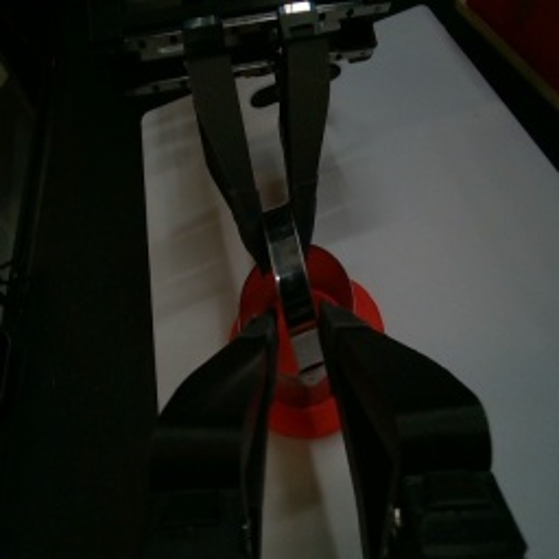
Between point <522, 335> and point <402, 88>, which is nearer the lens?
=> Point <522, 335>
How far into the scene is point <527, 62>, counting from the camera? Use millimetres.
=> 246 mm
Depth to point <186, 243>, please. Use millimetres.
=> 232 mm
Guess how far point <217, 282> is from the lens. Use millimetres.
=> 216 mm
